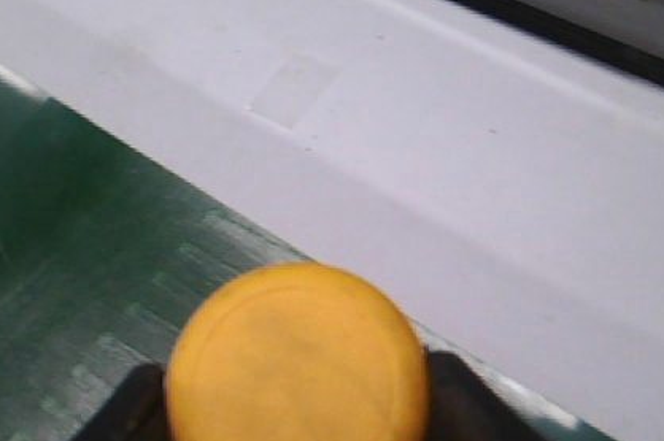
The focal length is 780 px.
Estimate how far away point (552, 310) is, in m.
0.34
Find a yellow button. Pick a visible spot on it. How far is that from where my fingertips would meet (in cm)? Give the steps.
Where the fingertips would meet: pixel (307, 419), depth ~ 11.7 cm
Yellow button: pixel (297, 397), depth ~ 10.0 cm
Forward = object depth - fingertip depth = 10.0 - 11.7 = -1.7 cm
Right of the fingertips ~ -0.2 cm
Down from the fingertips ~ -0.7 cm
Straight-line distance = sqrt(forward**2 + right**2 + down**2) = sqrt((-1.7)**2 + (-0.2)**2 + (-0.7)**2) = 1.8 cm
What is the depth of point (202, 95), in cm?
42.5
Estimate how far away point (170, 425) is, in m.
0.10
